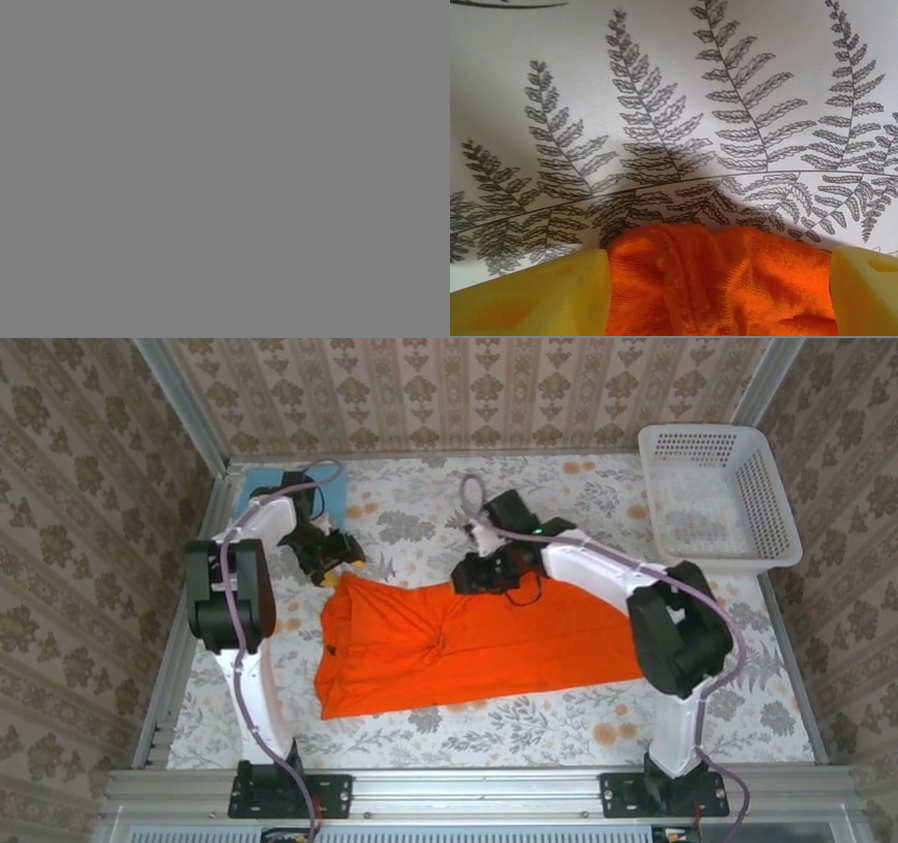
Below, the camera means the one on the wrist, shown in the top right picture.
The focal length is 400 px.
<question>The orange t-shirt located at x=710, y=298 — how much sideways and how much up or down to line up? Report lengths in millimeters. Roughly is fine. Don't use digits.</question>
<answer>Three millimetres left and seventeen millimetres down.</answer>
